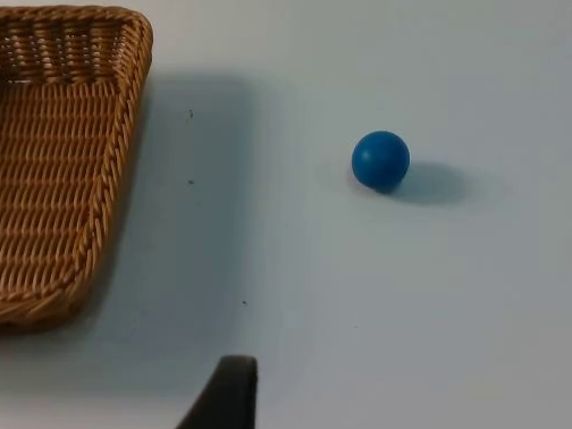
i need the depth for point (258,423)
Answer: Maybe 39.3 centimetres.
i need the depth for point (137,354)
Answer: Maybe 42.5 centimetres.
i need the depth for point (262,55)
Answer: Maybe 61.2 centimetres.
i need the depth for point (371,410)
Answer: Maybe 39.6 centimetres.
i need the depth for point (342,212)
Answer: Maybe 49.1 centimetres.
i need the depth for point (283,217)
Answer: Maybe 49.0 centimetres.
